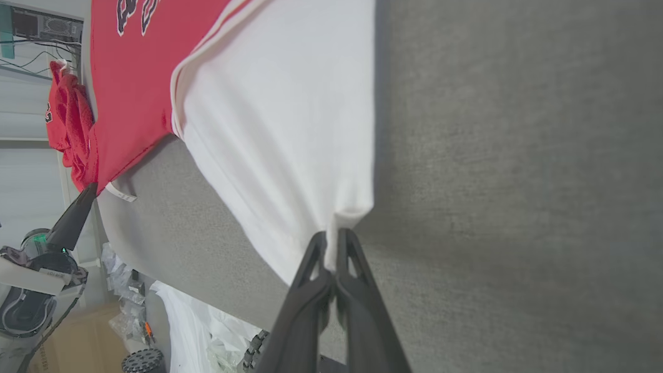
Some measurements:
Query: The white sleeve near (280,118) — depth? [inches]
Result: 5.2 inches
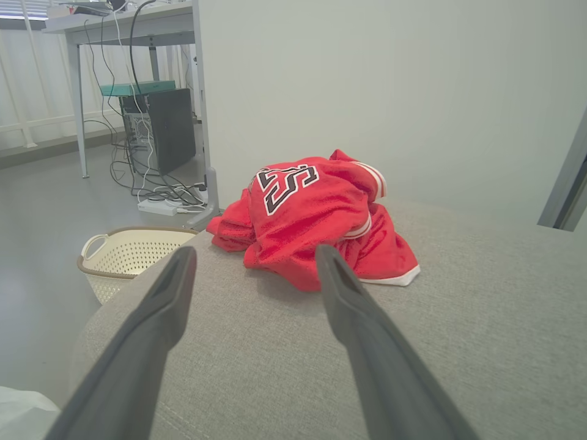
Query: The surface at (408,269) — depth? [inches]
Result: 12.4 inches
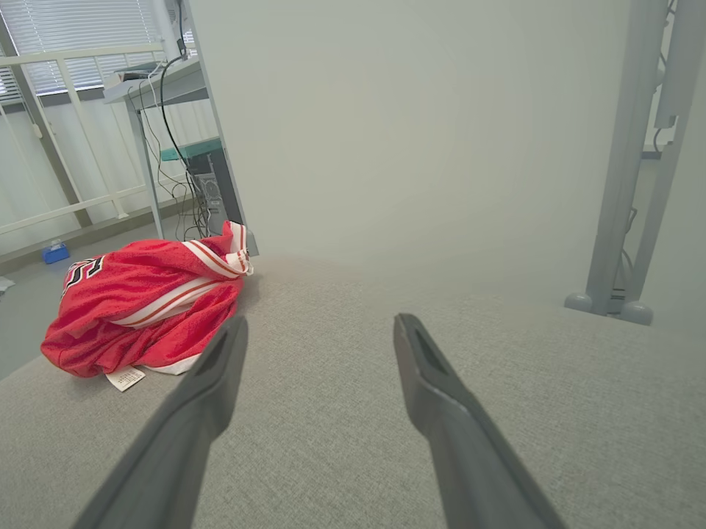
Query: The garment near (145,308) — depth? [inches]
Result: 13.1 inches
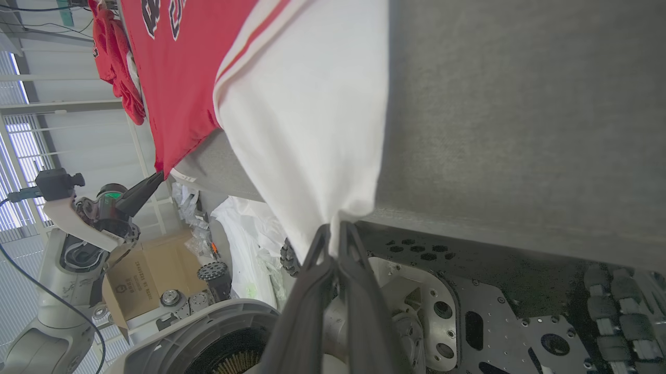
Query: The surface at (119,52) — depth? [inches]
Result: 16.0 inches
